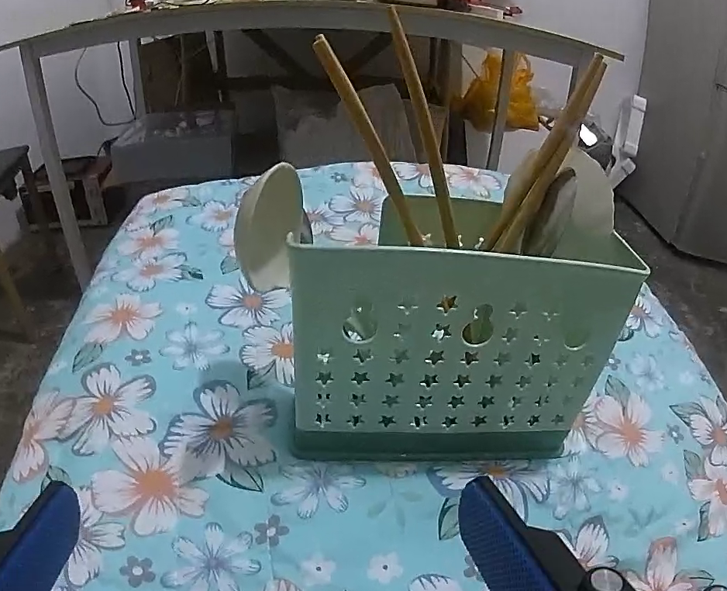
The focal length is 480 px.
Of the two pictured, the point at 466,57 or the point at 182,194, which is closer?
the point at 182,194

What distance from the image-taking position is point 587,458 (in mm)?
287

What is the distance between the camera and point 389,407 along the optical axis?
0.842ft

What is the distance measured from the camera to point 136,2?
0.958 meters

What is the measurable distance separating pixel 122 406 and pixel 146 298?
0.393 ft

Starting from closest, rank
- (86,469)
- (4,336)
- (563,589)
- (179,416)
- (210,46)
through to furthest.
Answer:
(563,589), (86,469), (179,416), (4,336), (210,46)

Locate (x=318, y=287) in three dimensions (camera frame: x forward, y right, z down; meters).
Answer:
(0.208, -0.019, -0.004)

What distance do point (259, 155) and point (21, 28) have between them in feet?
3.759

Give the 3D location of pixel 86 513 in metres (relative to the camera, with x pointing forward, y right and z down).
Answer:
(0.211, -0.151, 0.120)

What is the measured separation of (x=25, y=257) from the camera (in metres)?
1.294

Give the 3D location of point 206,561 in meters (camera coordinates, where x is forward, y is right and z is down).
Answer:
(0.206, -0.076, 0.136)

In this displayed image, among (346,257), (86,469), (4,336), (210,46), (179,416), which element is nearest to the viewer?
(346,257)

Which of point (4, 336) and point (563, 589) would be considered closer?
point (563, 589)

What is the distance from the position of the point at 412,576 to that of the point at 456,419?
92 mm

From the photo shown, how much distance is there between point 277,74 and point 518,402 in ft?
5.874

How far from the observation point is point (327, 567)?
21.3 centimetres

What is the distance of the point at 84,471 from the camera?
232 mm

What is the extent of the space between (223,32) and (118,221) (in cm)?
92.5

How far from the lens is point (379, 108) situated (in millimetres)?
1347

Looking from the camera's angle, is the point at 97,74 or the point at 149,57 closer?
the point at 149,57

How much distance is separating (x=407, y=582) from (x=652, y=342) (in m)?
0.322

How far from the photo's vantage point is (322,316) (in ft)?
0.716

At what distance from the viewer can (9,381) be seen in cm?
86.9
